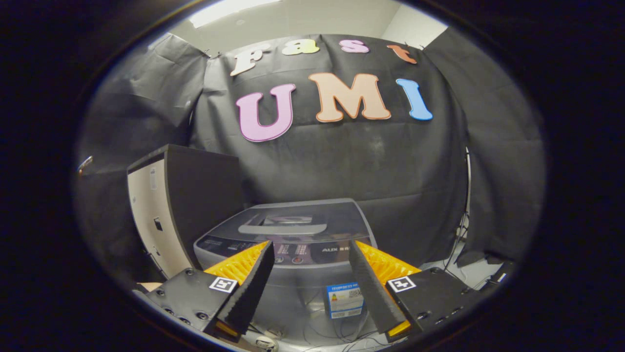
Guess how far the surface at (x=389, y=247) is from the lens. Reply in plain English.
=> The range from the camera to the surface at (x=389, y=247) is 64 centimeters.
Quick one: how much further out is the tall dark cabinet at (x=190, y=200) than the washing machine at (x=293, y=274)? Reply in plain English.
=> In this image, the tall dark cabinet at (x=190, y=200) is behind the washing machine at (x=293, y=274) by roughly 8 centimeters.
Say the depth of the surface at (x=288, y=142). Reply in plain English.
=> The depth of the surface at (x=288, y=142) is 63 centimeters.
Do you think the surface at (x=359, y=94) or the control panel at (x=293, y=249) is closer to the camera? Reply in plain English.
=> Between the surface at (x=359, y=94) and the control panel at (x=293, y=249), the lens is nearest to the control panel at (x=293, y=249).
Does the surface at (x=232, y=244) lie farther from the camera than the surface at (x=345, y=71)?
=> no
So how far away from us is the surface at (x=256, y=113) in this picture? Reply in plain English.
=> Relative to the camera, the surface at (x=256, y=113) sits at a depth of 63 centimeters.
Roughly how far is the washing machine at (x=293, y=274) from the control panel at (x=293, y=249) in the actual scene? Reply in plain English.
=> The distance from the washing machine at (x=293, y=274) to the control panel at (x=293, y=249) is 5 centimeters.
